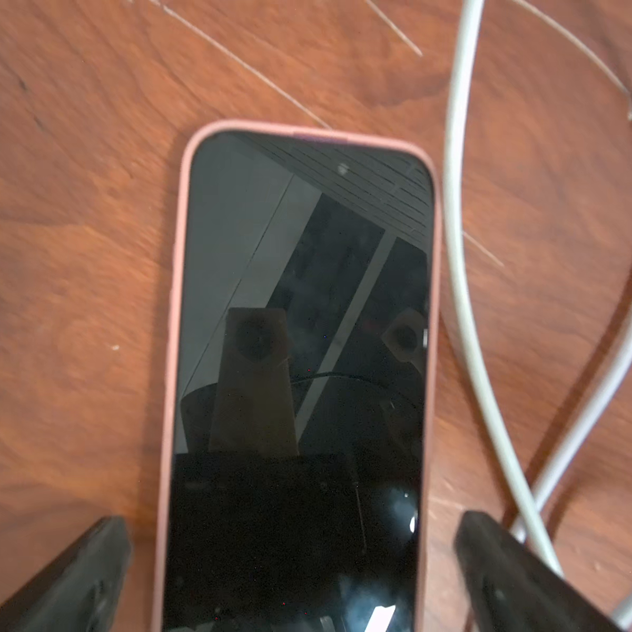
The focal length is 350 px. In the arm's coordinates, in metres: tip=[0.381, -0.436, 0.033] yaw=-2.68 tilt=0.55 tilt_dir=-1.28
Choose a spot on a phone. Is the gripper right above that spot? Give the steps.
Phone: at (301, 356)
Where the gripper would land: (293, 506)
Offset right in the picture ≈ 0.003 m
Offset up in the picture ≈ 0.041 m
Picture right, in the arm's axes = (cos(yaw), sin(yaw)) = (cos(-2.68), sin(-2.68)) = (-0.895, -0.445)
Picture up, in the arm's axes = (-sin(yaw), cos(yaw)) = (0.445, -0.895)
Move = offset right · picture right + offset up · picture up = 0.003 · (-0.895, -0.445) + 0.041 · (0.445, -0.895) = (0.016, -0.038) m
New position = tip + move = (0.381, -0.436) + (0.016, -0.038) = (0.397, -0.474) m
Distance to move = √(0.016² + (-0.038)²) = 0.041 m
Lined up (within 0.02 m)? 0.041 ≥ 0.02, so no
